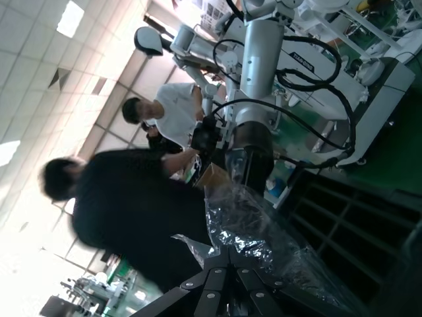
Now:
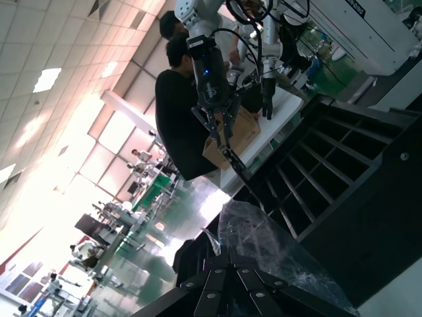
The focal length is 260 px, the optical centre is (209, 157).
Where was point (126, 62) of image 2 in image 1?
[89, 126]
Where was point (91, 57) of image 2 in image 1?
[53, 126]
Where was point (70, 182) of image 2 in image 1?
[33, 261]
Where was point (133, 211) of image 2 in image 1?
[109, 283]
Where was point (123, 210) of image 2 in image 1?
[97, 284]
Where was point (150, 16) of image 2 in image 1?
[111, 81]
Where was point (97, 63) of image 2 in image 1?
[60, 131]
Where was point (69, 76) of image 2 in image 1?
[29, 148]
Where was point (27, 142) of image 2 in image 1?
out of view
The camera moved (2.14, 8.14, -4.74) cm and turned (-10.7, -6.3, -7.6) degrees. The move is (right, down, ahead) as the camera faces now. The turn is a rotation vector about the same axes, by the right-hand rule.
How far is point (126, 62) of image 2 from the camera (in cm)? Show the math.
Same point in image 1: (89, 126)
Lens distortion: small
With the camera's turn undone = (89, 126) rotated by (10.7, 6.3, 7.6) degrees = (126, 64)
Parallax in y = 64 - 62 = 2 px, too small to triangulate
Depth by eye ≈ 718.7 cm
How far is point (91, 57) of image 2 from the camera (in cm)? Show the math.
Same point in image 1: (53, 126)
Lens distortion: small
With the camera's turn undone = (53, 126) rotated by (10.7, 6.3, 7.6) degrees = (92, 60)
Parallax in y = 60 - 57 = 3 px, too small to triangulate
Depth by eye ≈ 549.9 cm
